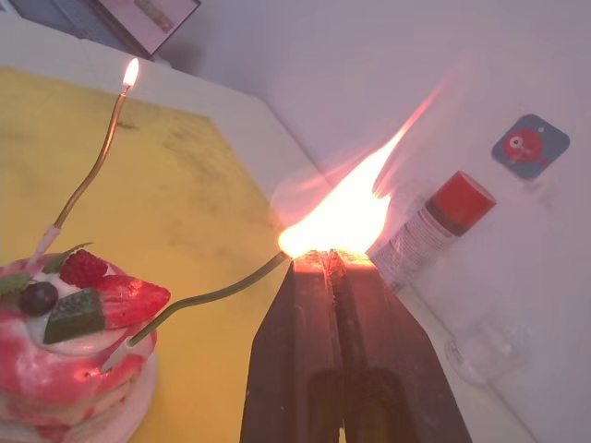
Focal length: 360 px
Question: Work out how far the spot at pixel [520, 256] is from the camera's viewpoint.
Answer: 48.5 centimetres

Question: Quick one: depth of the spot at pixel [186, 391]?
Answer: 23.9 centimetres

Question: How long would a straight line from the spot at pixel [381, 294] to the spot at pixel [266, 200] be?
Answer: 41.8 centimetres

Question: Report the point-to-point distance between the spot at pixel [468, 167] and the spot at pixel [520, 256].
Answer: 14.7 centimetres

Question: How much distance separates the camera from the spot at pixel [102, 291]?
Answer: 16.8 centimetres

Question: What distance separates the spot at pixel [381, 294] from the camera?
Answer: 7.3 centimetres

